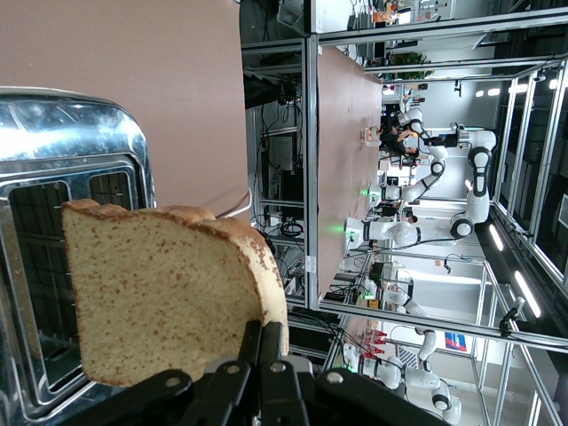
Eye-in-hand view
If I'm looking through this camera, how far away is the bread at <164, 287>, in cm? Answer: around 17cm
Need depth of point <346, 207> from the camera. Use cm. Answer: around 210cm
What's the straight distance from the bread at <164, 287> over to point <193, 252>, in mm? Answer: around 27mm
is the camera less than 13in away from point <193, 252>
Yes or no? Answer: yes
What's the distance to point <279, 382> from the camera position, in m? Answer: around 0.11m
